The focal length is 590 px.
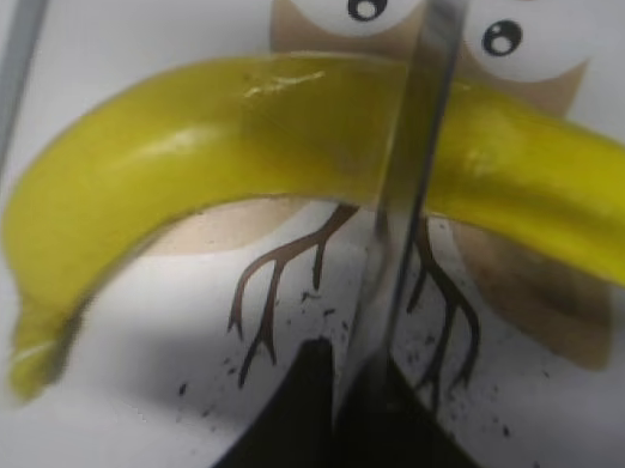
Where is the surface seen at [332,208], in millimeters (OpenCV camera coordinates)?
(5, -7, 159)

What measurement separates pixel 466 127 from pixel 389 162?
18 millimetres

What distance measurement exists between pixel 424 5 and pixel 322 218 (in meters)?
0.063

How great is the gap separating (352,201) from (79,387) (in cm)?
9.0

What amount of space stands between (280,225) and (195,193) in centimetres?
3.4

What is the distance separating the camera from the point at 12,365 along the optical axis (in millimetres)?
153

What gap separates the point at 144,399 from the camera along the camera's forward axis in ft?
0.530

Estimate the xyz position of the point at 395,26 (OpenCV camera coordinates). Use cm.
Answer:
(2.2, -5.5, 15.7)

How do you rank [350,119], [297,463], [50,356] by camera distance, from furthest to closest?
[50,356], [350,119], [297,463]

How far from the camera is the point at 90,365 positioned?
0.527 ft

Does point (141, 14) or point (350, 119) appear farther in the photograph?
point (141, 14)

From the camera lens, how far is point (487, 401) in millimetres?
164

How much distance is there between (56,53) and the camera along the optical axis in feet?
0.516

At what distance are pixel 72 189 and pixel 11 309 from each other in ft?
0.165

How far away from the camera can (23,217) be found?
0.436 feet

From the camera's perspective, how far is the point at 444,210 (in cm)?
13.4

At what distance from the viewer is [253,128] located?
0.126 metres

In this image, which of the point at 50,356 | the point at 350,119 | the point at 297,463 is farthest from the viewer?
the point at 50,356

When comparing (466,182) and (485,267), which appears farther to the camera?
(485,267)

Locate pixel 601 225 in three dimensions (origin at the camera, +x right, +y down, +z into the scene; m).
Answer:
(0.066, -0.002, 0.132)

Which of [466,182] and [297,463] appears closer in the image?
[297,463]

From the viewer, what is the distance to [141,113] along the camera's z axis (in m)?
0.127
